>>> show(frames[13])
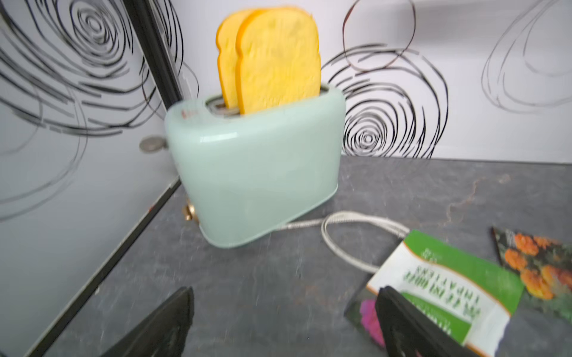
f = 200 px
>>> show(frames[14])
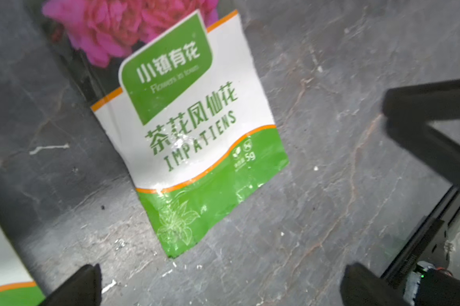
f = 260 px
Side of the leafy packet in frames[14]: left.
